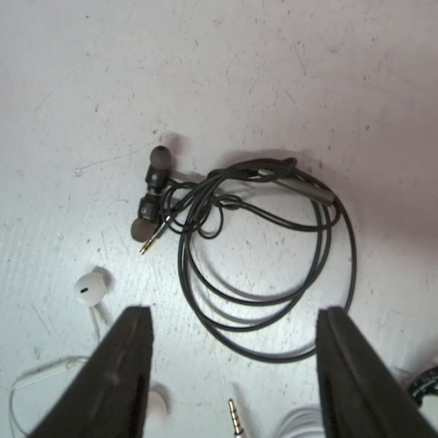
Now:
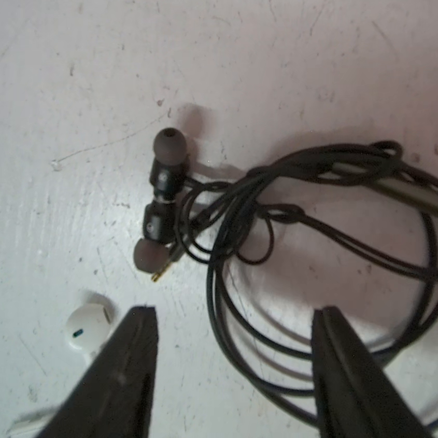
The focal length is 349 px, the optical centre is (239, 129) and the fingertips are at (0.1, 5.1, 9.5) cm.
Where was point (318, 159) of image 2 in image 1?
[248, 167]
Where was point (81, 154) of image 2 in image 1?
[97, 165]
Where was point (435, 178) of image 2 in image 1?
[319, 181]
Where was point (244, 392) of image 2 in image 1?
[200, 335]
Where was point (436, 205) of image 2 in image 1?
[315, 193]
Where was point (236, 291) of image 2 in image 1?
[197, 259]
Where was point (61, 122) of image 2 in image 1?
[85, 142]
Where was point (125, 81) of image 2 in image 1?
[133, 116]
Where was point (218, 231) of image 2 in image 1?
[188, 214]
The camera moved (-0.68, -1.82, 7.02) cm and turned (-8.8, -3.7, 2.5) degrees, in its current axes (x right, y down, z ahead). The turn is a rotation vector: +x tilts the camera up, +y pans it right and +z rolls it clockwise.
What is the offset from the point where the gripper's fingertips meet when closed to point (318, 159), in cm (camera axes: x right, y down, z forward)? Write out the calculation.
Same point in image 1: (248, 167)
Lens distortion: small
With the camera's turn undone = (248, 167) rotated by (8.8, 3.7, -2.5) degrees = (271, 112)
Shift in x = 271 - 318 = -47 px
Pixels from centre = 271 - 239 = 32 px
Depth = (focal length * move right - pixels from centre * move ahead) / shift = (349 * (-0.68) - 32 * 7.02) / (-47) = (-237.32 - 224.64) / (-47) = -461.96 / (-47) = 9.8 cm
Right of the camera = (x - centre x) * depth / focal length = (318 - 239) * 9.8 / 349 = 2.2 cm
Down from the camera = (y - centre y) * depth / focal length = (159 - 129) * 9.8 / 349 = 0.8 cm
Offset = (right, down, depth) - fingertips = (2.2, 0.8, 9.8) - (0.1, 5.1, 9.5) = (2.1, -4.3, 0.3) cm
Between the fingers? no
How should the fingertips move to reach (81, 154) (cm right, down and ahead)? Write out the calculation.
Same point in image 1: (97, 165)
Lens distortion: small
With the camera's turn undone = (97, 165) rotated by (8.8, 3.7, -2.5) degrees = (124, 117)
Shift in x = 124 - 81 = 43 px
Pixels from centre = 124 - 239 = -115 px
Depth = (focal length * move right - pixels from centre * move ahead) / shift = (349 * (-0.68) - (-115) * 7.02) / 43 = (-237.32 - (-807.3)) / 43 = 569.98 / 43 = 13.3 cm
Right of the camera = (x - centre x) * depth / focal length = (81 - 239) * 13.3 / 349 = -6.0 cm
Down from the camera = (y - centre y) * depth / focal length = (154 - 129) * 13.3 / 349 = 1.0 cm
Offset = (right, down, depth) - fingertips = (-6.0, 1.0, 13.3) - (0.1, 5.1, 9.5) = (-6.1, -4.1, 3.8) cm
Between the fingers? no
